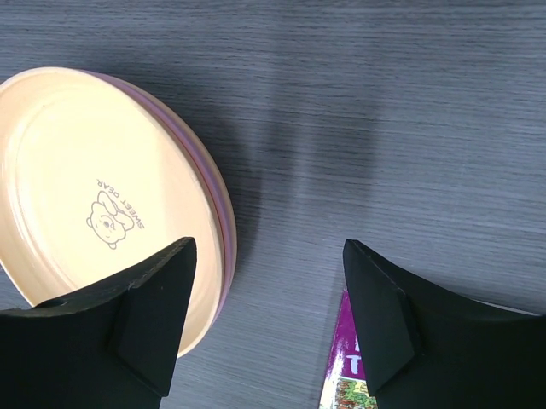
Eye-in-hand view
The range from the camera to the spot at pixel (399, 192) is 19.7 centimeters.
Relative to the camera, the spot at pixel (98, 136) sits at a depth of 21.4 centimeters.
From where the picture was taken, the spot at pixel (444, 192) is about 19.1 centimeters away.
Along the camera's viewing axis, the spot at pixel (219, 280) is 18.4 centimeters out.
